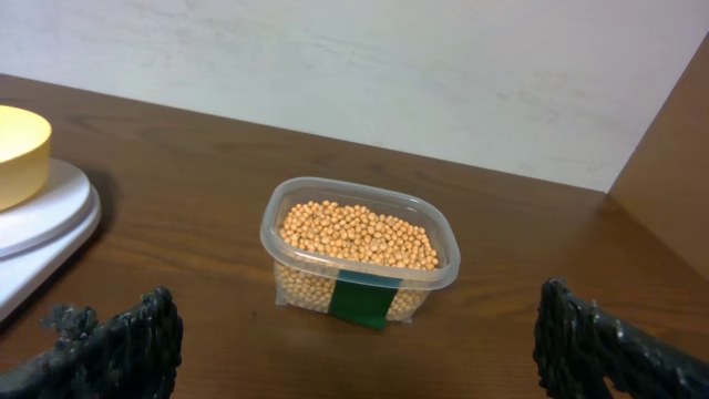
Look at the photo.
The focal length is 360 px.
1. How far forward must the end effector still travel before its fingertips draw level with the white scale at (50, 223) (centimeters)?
16.7 cm
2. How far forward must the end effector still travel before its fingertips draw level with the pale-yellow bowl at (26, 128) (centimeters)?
22.6 cm
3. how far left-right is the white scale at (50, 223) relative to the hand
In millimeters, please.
left: 232 mm
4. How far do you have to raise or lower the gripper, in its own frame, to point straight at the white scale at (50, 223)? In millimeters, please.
down: 60 mm
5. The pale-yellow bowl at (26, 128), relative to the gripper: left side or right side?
left
